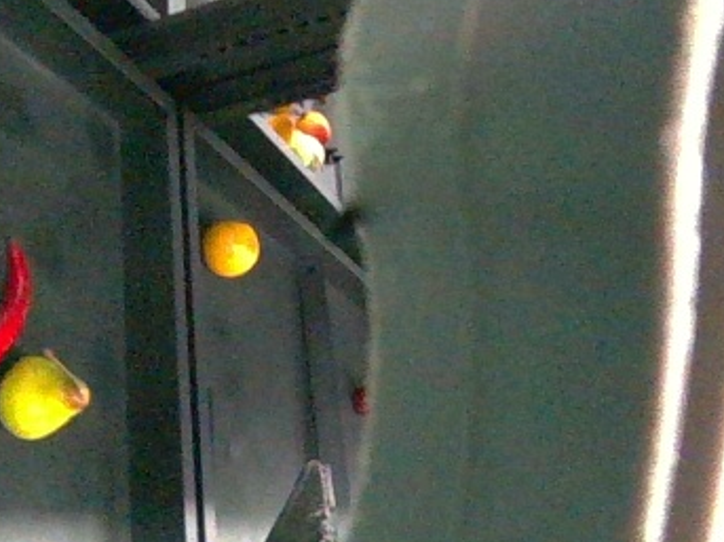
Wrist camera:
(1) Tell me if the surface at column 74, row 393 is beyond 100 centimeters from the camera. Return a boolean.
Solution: false
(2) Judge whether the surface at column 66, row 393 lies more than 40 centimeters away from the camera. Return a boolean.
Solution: true
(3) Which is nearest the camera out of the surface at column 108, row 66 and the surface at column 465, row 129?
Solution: the surface at column 465, row 129
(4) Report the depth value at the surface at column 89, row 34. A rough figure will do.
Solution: Around 85 centimeters.
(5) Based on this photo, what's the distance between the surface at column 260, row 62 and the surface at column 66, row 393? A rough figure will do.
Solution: My estimate is 50 centimeters.
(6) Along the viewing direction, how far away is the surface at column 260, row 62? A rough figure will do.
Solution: 101 centimeters, roughly.
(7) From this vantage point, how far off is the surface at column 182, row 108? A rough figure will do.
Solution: 104 centimeters from the camera.
